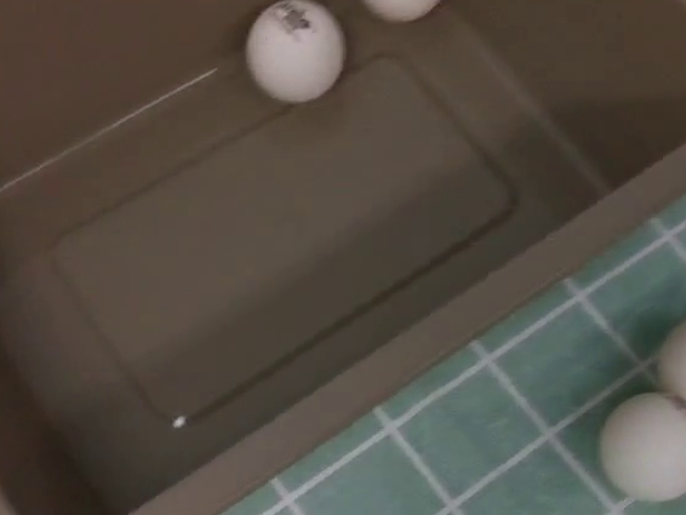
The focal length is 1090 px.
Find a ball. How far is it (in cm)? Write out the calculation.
Location: (653, 446)
Edge pixels: (624, 493), (681, 407)
Size in the image = √((681 - 624)² + (493 - 407)²) = 103 px
Actual size ≈ 3.7 cm
Depth = focal length × actual size / size in the image = 1090 × 3.7 / 103 = 39.2 cm
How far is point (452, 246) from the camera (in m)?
0.443
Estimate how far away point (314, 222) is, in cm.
44.5
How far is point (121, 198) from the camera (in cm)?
44.6
